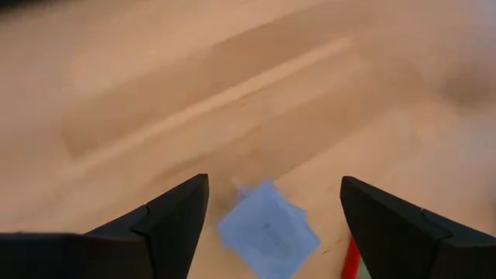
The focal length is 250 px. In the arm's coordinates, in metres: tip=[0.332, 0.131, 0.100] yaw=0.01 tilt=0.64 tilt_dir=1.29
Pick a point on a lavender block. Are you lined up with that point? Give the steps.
Lavender block: at (266, 231)
Going straight down, the gripper lands at: (248, 193)
Gap right in the picture ≈ 0.012 m
Gap up in the picture ≈ -0.023 m
Picture right, in the arm's axes = (cos(yaw), sin(yaw)) = (cos(0.01), sin(0.01)) = (1.000, 0.010)
Picture up, in the arm's axes = (-sin(yaw), cos(yaw)) = (-0.010, 1.000)
Move = gap right × picture right + gap up × picture up = 0.012 × (1.000, 0.010) + (-0.023) × (-0.010, 1.000) = (0.012, -0.023) m
Goal = tip + move = (0.332, 0.131) + (0.012, -0.023) = (0.344, 0.108) m
Length of the move = √(0.012² + (-0.023)²) = 0.026 m
Lined up (within 0.02 m)? 0.026 ≥ 0.02, so no
